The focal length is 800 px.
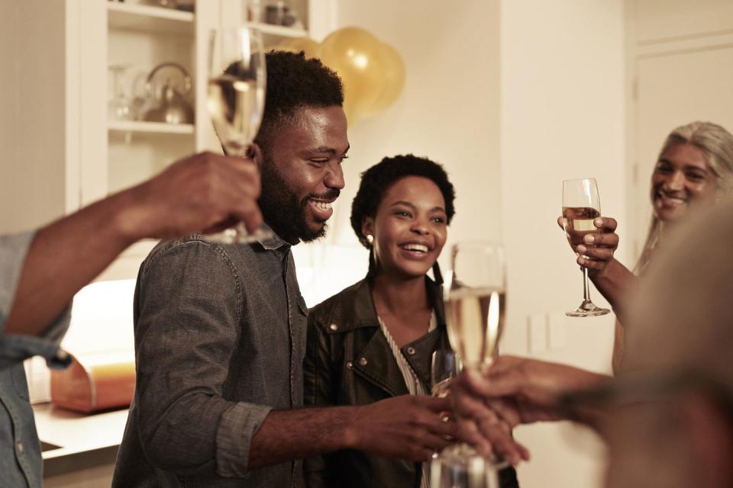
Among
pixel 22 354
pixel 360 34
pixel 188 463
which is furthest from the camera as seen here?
pixel 360 34

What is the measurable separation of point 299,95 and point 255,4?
1.80m

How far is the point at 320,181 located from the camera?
1489 mm

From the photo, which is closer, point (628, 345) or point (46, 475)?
point (628, 345)

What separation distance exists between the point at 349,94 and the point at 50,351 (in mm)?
2208

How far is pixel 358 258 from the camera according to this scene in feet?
10.8

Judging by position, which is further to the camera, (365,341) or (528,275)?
(528,275)

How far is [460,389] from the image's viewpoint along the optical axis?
91 centimetres

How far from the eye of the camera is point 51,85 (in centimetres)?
268

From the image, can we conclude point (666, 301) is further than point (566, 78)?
No

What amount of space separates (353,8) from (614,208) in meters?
1.43

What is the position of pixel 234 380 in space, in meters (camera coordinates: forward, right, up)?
(1.33, -0.22, -0.23)

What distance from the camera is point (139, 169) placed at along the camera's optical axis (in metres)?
2.91

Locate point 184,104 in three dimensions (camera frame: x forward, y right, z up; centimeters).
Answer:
(294, -67, 51)

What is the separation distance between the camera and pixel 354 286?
6.56 ft

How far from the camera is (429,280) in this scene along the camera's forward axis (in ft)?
6.72

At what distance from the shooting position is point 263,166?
150cm

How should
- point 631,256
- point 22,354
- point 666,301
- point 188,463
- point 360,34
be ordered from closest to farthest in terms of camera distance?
point 666,301
point 22,354
point 188,463
point 360,34
point 631,256

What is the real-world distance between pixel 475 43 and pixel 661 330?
2.66m

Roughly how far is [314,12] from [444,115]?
72cm

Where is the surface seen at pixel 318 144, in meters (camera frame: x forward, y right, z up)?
(1.49, -0.09, 0.19)

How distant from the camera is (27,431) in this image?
3.84ft

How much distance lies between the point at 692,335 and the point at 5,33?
2880 mm
